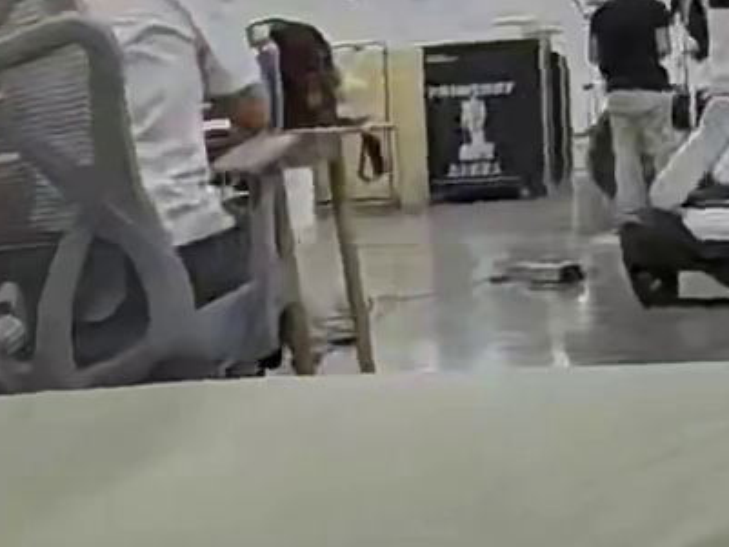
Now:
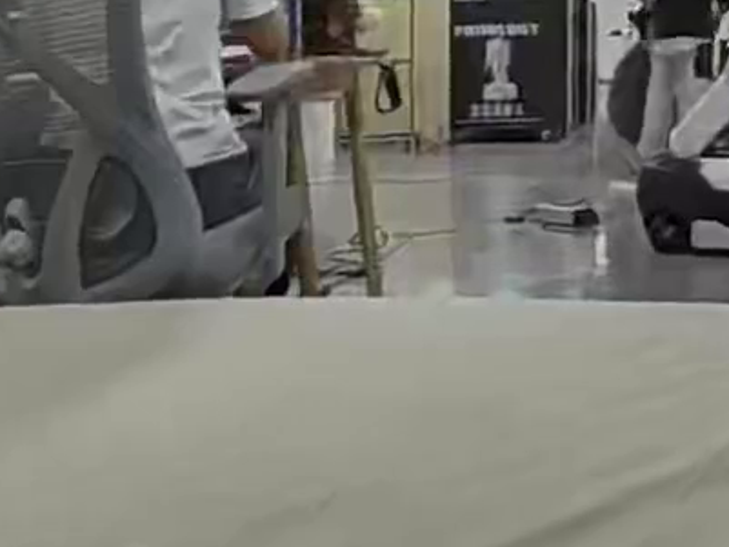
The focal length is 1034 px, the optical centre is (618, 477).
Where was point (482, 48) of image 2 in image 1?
[458, 108]
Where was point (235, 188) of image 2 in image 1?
[225, 263]
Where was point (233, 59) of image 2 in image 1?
[216, 133]
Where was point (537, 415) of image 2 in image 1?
[553, 489]
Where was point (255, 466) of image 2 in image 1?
out of view
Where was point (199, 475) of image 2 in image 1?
out of view
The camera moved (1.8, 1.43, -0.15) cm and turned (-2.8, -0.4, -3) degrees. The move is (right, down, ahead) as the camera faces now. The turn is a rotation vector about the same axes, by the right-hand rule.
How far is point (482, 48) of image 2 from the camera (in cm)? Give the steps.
Match in image 1: (458, 108)
Lens distortion: too large to triangulate
Depth ~ 710.4 cm
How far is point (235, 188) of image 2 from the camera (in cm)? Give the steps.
Match in image 1: (225, 263)
Lens distortion: too large to triangulate
Depth ~ 165.3 cm
